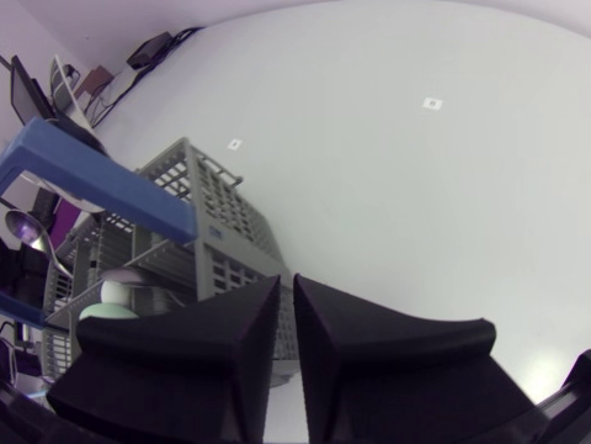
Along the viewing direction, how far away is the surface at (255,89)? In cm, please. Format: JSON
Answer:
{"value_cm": 37.3}
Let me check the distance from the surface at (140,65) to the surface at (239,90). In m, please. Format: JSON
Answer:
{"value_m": 0.736}
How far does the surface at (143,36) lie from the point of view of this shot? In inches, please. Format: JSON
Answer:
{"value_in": 34.7}
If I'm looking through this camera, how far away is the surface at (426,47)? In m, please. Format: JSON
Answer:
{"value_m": 0.272}
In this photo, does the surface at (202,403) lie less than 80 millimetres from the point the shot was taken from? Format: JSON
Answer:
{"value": true}
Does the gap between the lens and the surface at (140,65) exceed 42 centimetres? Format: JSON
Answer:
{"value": true}
